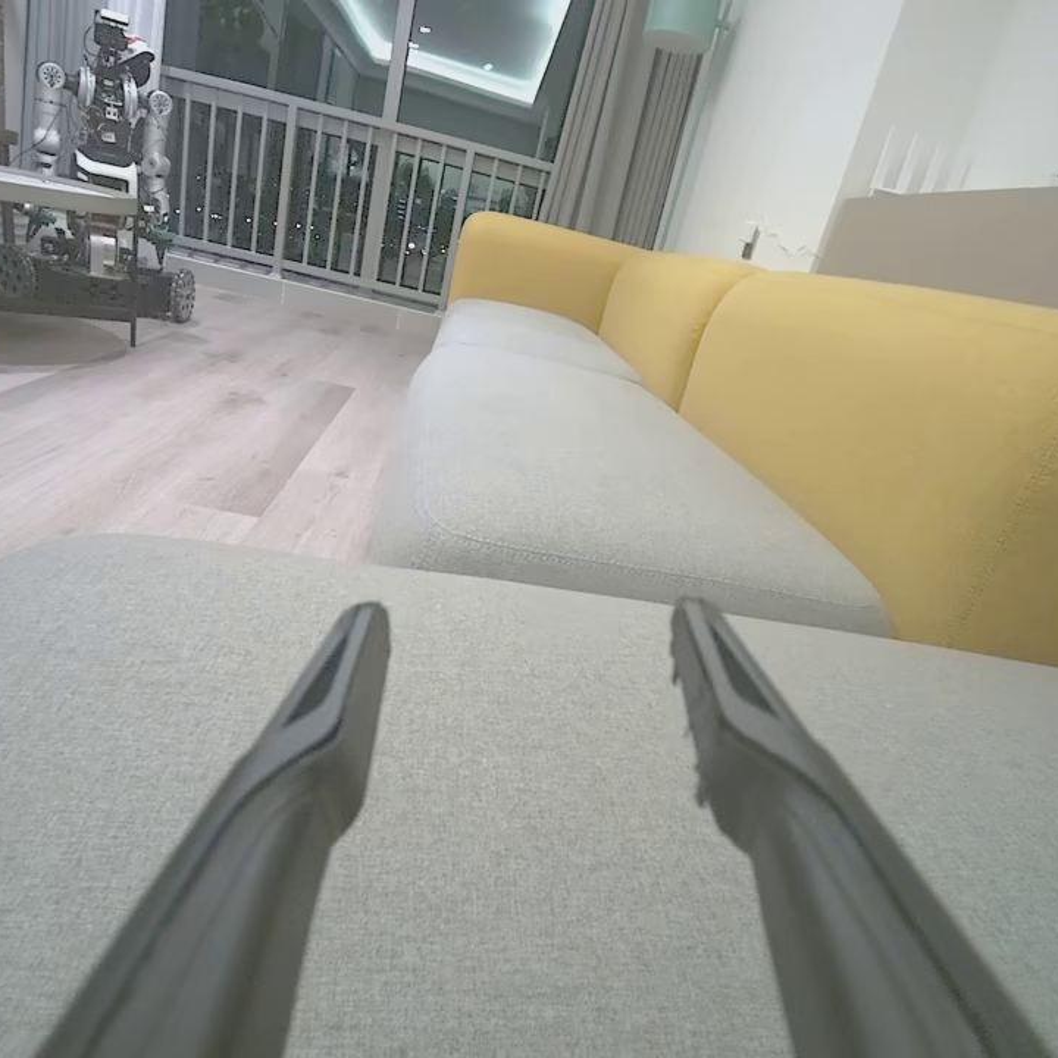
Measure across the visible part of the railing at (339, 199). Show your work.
True size ≈ 76.5 cm
Edges: (320, 277), (360, 115)
Apparent size = √((360 − 320)² + (277 − 115)²) = 167 px
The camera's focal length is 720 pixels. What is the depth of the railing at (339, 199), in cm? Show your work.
Depth = focal length × true size ÷ apparent size = 720 × 76.5 ÷ 167 = 329.8 cm
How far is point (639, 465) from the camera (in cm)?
92.3
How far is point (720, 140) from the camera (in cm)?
269.3
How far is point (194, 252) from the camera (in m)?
3.471
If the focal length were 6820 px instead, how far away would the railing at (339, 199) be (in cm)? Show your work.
Depth = focal length × true size ÷ apparent size = 6820 × 76.5 ÷ 167 = 3124.1 cm
